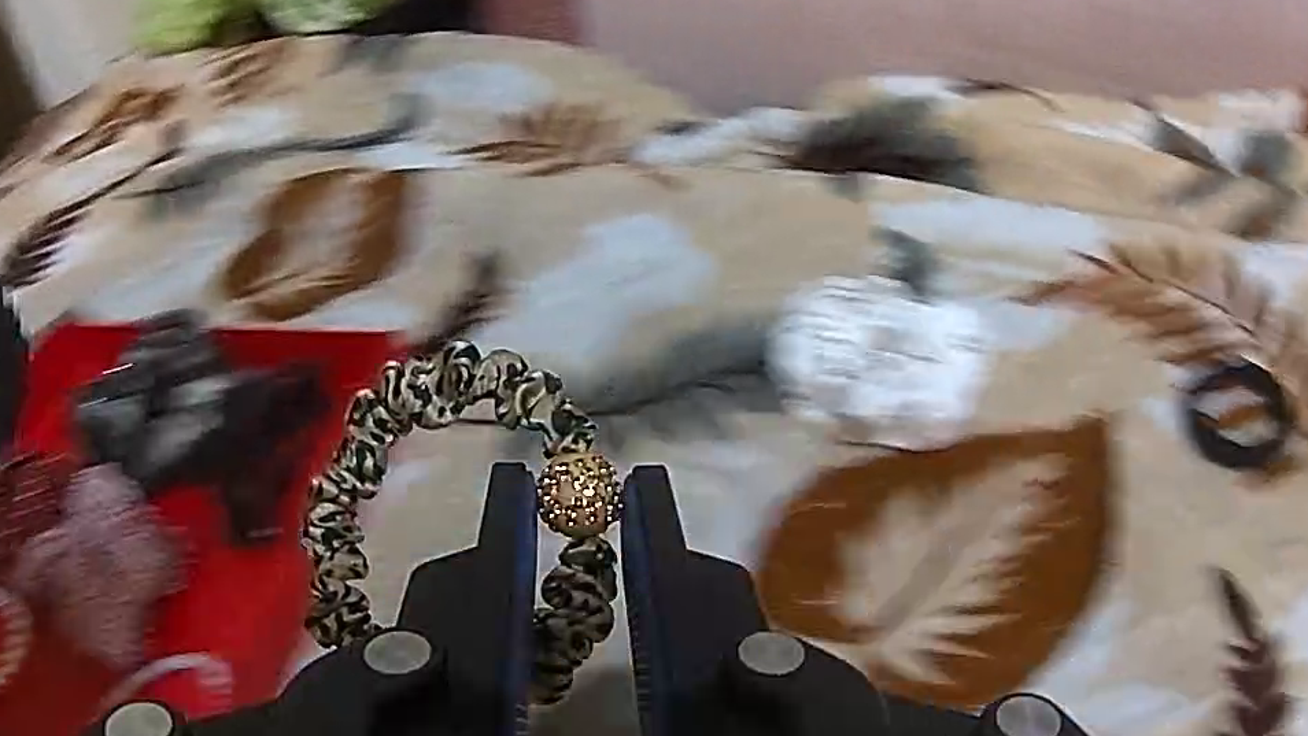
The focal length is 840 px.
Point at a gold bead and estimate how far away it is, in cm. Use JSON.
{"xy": [579, 487], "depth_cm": 12.4}
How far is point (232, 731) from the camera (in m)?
0.07
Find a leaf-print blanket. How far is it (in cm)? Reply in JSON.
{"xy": [549, 209], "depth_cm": 45.4}
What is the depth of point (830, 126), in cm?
49.5
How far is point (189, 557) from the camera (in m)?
0.32
